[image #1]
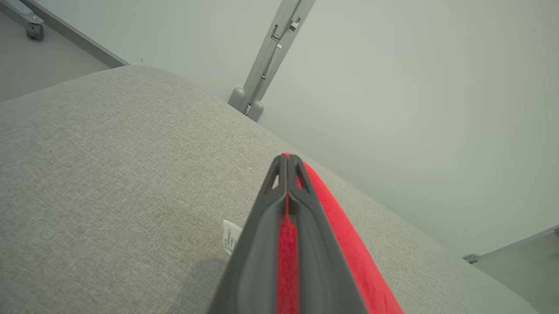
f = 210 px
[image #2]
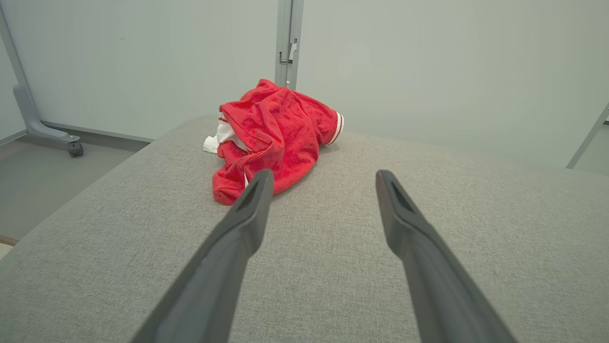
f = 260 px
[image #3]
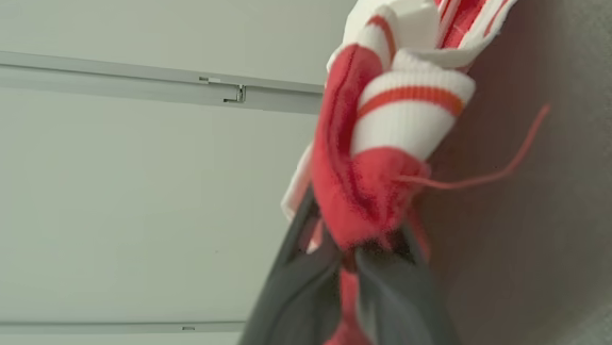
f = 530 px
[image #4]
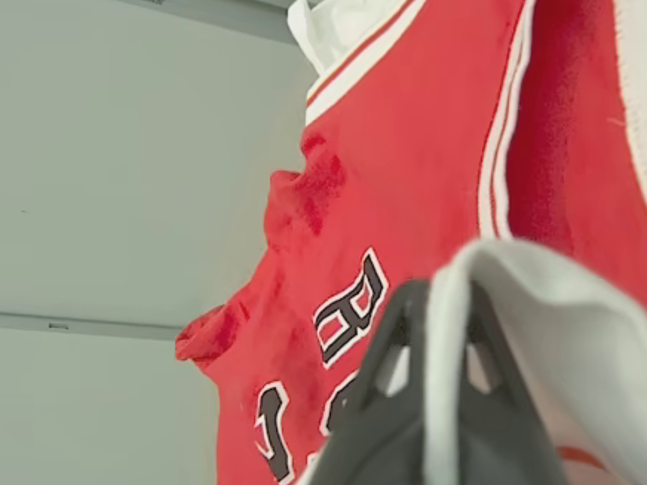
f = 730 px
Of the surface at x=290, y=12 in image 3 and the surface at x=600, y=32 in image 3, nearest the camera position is the surface at x=600, y=32 in image 3.
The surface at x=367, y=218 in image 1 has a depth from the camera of 34 centimeters.
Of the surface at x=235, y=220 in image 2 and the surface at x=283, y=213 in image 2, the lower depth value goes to the surface at x=235, y=220 in image 2.
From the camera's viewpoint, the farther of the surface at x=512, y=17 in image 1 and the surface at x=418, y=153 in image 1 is the surface at x=418, y=153 in image 1.
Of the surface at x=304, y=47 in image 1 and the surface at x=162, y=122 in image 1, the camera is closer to the surface at x=162, y=122 in image 1.
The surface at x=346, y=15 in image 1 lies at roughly 46 centimeters from the camera.
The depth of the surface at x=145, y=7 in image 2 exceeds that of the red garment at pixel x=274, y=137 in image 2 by 40 centimeters.
